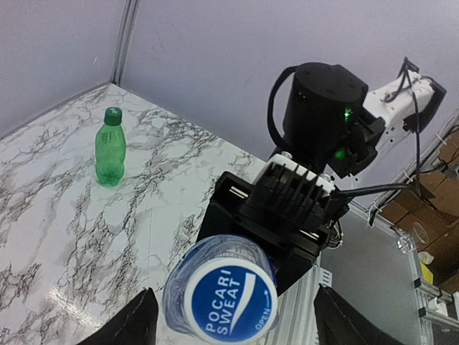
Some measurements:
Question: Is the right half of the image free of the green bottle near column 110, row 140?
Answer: yes

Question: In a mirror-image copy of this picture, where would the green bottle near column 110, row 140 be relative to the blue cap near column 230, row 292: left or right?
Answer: right

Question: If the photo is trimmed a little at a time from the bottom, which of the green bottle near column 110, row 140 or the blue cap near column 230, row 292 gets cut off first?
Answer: the blue cap

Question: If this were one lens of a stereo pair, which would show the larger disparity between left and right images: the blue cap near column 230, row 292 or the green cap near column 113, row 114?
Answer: the blue cap

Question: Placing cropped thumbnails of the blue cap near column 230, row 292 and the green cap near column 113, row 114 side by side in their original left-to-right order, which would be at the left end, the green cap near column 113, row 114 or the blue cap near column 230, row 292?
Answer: the green cap

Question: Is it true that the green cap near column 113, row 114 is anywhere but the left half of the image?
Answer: no

